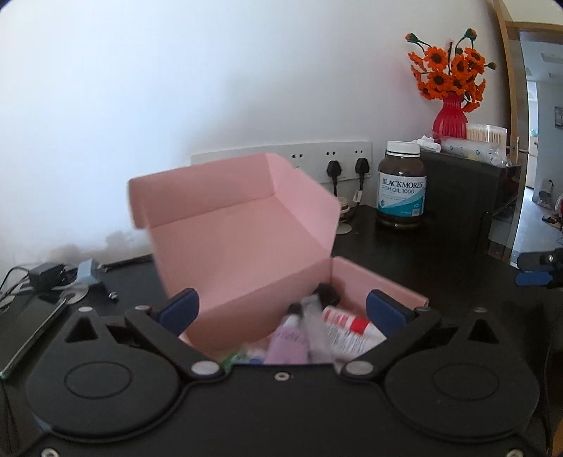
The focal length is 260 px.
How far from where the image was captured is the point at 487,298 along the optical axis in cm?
25.8

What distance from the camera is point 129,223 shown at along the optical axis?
1.362ft

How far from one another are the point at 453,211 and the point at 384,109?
320 mm

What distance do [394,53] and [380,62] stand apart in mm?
75

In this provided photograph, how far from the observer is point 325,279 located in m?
0.269

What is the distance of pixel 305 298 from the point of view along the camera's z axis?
0.809 ft

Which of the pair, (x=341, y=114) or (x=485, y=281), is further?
(x=341, y=114)

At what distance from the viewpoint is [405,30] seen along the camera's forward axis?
53.3 centimetres

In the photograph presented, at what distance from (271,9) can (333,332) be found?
22.51 inches

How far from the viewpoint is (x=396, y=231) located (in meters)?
0.476

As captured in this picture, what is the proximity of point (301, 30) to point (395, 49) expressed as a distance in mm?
298

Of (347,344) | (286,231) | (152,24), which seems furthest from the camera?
(152,24)

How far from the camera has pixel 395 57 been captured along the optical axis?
553 mm

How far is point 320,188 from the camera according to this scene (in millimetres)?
261

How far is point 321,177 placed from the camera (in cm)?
55.9

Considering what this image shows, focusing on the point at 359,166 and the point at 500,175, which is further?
the point at 359,166

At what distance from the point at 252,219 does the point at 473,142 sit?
442 mm

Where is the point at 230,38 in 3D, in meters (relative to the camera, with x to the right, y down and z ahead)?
(-0.096, -0.359, 0.388)

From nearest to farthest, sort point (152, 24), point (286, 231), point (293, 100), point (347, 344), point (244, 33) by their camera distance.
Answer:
point (347, 344), point (286, 231), point (152, 24), point (244, 33), point (293, 100)

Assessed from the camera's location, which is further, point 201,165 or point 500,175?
point 500,175

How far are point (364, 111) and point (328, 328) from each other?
531mm

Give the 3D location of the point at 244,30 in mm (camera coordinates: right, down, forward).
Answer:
(-72, -383, 392)

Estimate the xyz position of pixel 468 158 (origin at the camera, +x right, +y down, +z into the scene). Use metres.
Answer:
(0.370, -0.143, 0.408)
